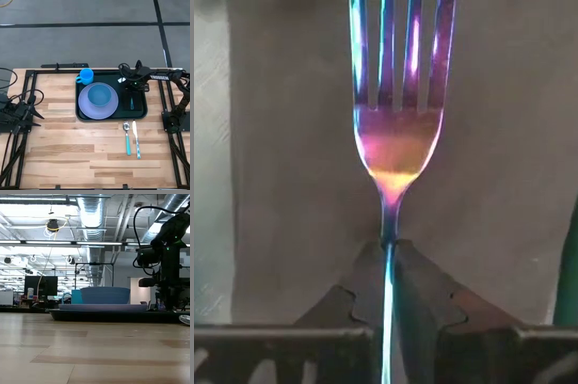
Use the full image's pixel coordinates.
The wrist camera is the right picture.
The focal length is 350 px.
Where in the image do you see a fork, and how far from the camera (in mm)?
(397, 117), 100 mm

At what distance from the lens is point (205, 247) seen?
128mm

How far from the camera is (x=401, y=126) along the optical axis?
0.331 ft

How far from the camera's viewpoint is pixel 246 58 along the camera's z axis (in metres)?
0.114

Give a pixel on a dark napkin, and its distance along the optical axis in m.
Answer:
(501, 160), 0.128 m

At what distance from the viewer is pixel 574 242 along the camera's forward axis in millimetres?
135

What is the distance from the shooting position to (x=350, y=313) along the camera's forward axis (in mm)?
61

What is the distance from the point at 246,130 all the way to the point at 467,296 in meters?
0.093

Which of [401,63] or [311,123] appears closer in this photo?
[401,63]

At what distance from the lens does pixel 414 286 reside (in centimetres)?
7.5

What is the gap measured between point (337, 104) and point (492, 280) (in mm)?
90

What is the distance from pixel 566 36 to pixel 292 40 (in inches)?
3.53

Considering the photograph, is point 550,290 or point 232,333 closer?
point 232,333

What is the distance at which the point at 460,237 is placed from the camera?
13.4 cm

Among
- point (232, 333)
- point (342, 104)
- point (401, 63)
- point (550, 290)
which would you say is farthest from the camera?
point (550, 290)

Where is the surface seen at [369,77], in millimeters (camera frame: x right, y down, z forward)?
(-5, -33, 98)

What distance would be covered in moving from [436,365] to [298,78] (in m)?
0.097

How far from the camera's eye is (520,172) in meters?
0.130

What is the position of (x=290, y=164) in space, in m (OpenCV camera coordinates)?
(-0.035, -0.010, 0.124)
